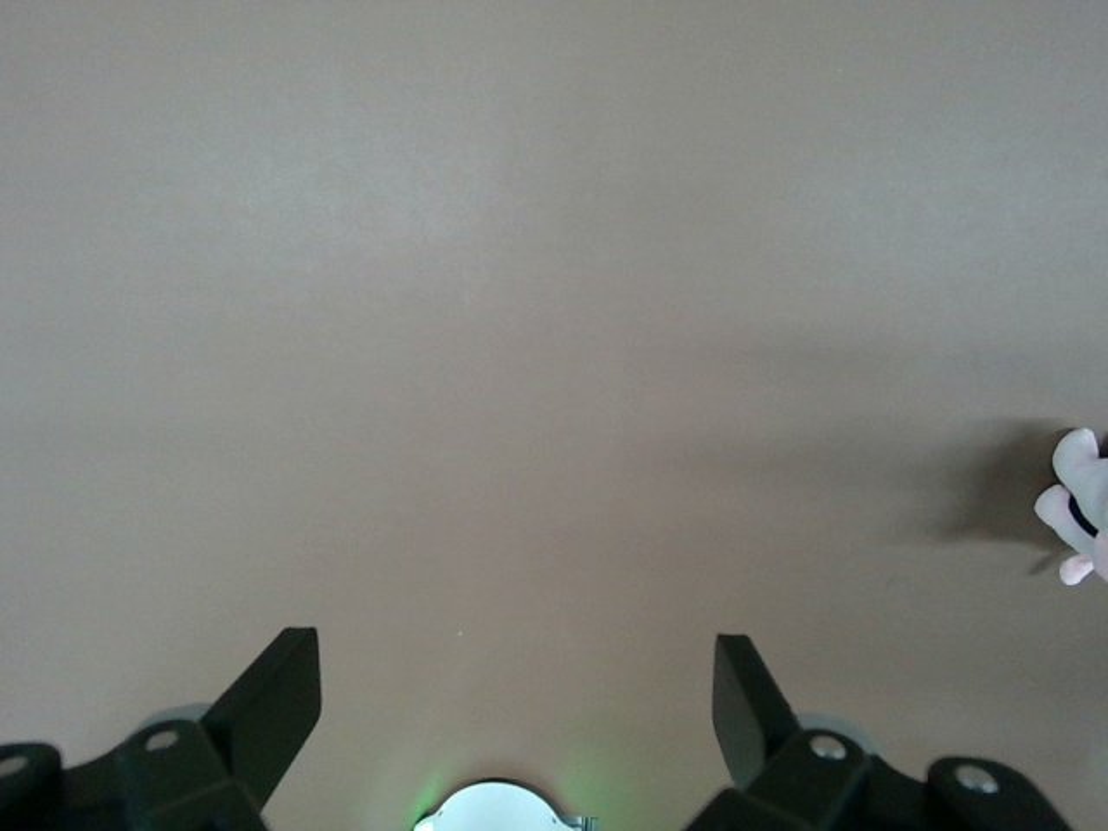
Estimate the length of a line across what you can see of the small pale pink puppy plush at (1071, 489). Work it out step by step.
Actual size ≈ 14.0 cm
Edge pixels: (1071, 433), (1071, 584)
Size in the image = 584 - 433 = 151 px
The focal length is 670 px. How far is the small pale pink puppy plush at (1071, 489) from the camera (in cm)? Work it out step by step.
Depth = focal length × actual size / size in the image = 670 × 14.0 / 151 = 62.1 cm
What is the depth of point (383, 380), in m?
0.618
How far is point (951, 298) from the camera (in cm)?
57.9
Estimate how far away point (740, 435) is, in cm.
61.5
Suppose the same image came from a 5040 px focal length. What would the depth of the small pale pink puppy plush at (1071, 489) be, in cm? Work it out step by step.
Depth = focal length × actual size / size in the image = 5040 × 14.0 / 151 = 467.3 cm
